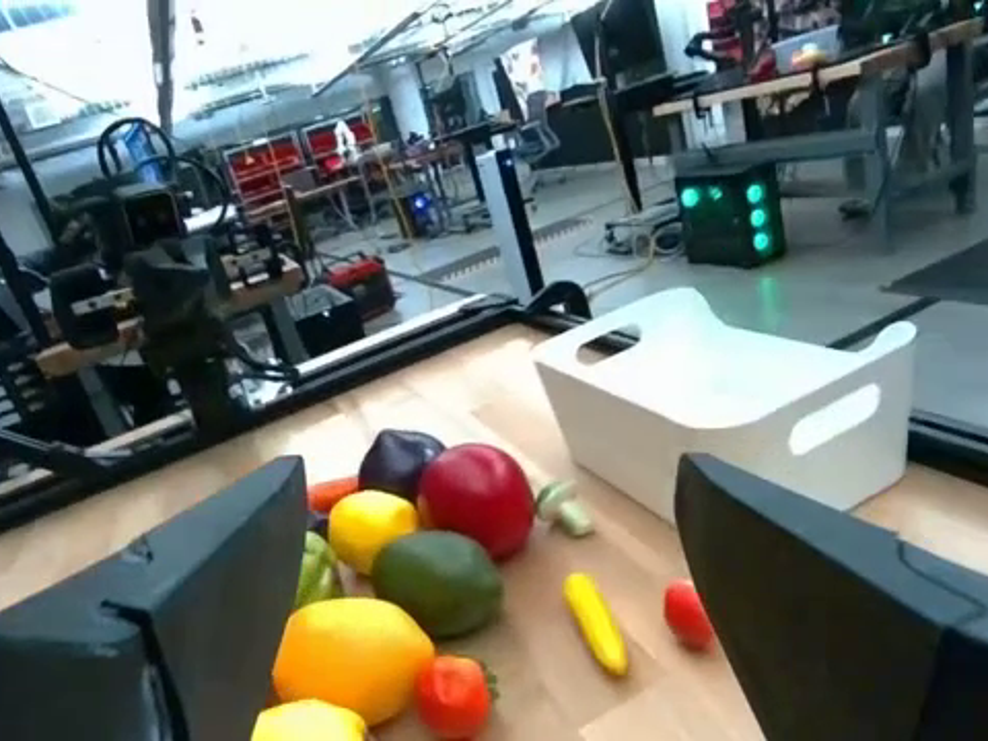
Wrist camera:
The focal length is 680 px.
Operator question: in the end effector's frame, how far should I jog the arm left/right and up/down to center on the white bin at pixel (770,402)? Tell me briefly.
The gripper should go 0.145 m right and 0.065 m down.

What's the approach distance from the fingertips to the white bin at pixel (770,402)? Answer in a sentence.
Depth-wise, along the approach, the white bin at pixel (770,402) lies in front of the fingers by 0.186 m.

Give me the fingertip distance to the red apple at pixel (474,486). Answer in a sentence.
The straight-line distance between the gripper tips and the red apple at pixel (474,486) is 0.275 m.

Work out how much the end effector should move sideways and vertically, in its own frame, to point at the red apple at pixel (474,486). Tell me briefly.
The gripper should go 0.015 m right and 0.138 m down.

